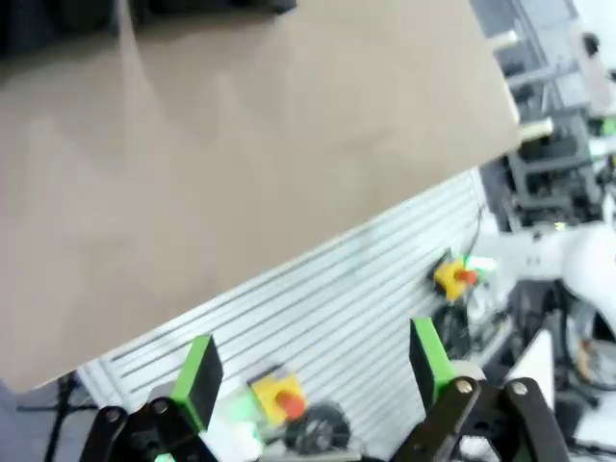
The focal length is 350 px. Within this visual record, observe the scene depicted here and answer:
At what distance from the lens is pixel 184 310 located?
0.397 meters

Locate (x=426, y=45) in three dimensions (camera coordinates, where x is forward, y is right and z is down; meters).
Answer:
(0.635, 0.248, -0.405)

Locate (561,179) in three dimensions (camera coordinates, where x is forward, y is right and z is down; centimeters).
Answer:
(212.9, 189.9, -43.4)

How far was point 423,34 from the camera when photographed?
0.633m

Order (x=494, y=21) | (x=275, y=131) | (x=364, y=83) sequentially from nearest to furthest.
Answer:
(x=275, y=131) → (x=364, y=83) → (x=494, y=21)

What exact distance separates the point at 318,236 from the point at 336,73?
0.261m

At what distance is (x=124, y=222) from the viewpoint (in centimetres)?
36.2

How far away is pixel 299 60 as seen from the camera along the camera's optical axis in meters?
0.480

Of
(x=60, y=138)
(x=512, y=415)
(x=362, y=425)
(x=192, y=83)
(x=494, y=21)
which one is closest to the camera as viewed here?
(x=512, y=415)

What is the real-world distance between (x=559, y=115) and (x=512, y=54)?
2.760 ft

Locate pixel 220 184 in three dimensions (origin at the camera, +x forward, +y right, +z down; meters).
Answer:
(0.422, -0.110, -0.066)

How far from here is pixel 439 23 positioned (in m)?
0.668

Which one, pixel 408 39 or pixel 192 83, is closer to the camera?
pixel 192 83

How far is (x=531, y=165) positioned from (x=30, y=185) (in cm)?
275.2

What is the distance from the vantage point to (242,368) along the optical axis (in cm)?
57.4

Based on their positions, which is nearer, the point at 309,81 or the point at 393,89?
the point at 309,81

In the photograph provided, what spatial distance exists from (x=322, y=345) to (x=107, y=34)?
63.4cm

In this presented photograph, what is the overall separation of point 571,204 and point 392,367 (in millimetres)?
2148

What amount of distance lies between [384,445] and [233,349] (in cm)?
48.3

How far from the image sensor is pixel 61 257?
0.323m

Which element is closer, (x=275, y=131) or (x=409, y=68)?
(x=275, y=131)

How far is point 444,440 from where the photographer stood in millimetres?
73

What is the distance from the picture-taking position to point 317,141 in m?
0.494
